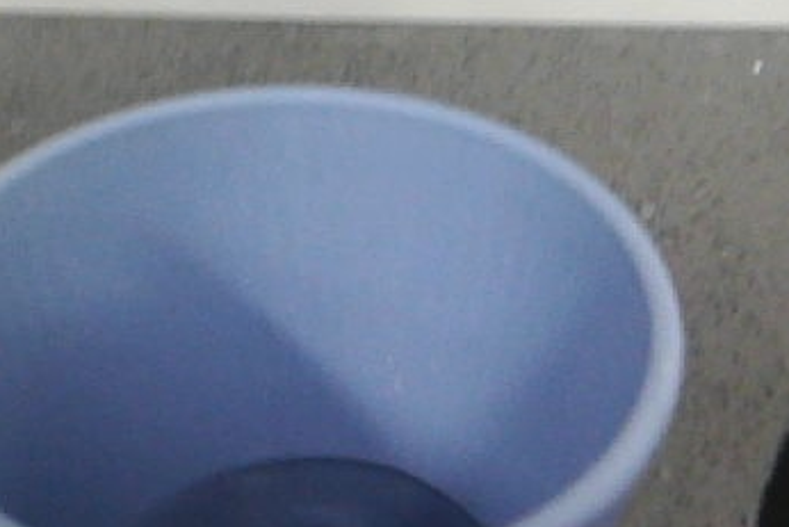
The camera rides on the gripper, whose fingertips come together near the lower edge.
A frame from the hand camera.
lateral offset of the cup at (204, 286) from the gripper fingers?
It's 0.024 m to the left.
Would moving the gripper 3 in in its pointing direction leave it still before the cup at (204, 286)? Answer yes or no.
No
